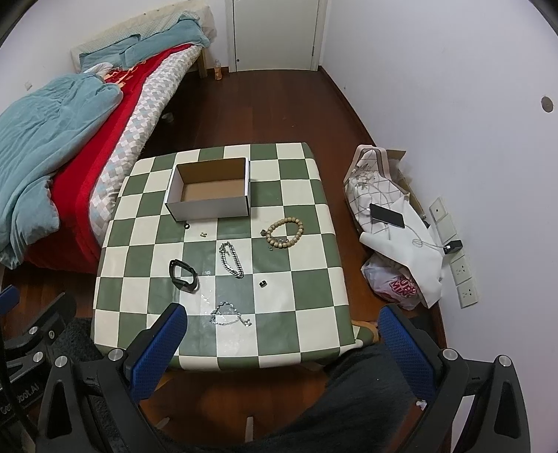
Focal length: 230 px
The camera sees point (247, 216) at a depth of 519 mm.
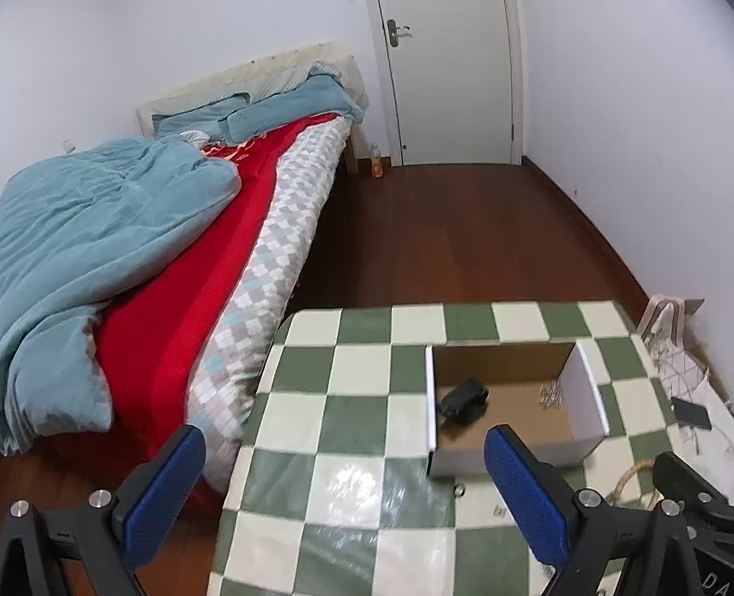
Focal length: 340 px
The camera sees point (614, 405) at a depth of 329 mm.
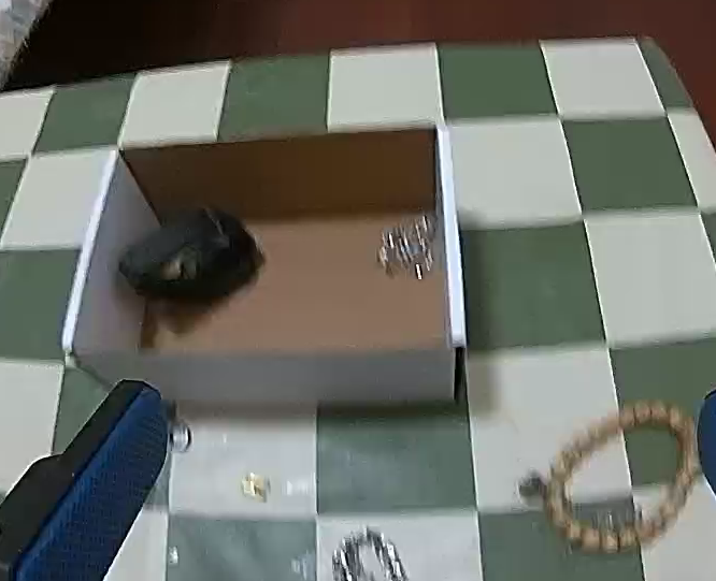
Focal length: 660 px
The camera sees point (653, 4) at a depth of 1102 mm.
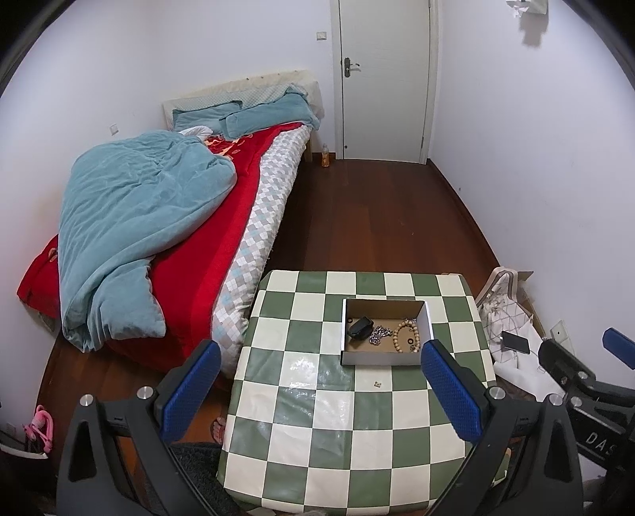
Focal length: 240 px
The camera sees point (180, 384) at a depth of 75 mm.
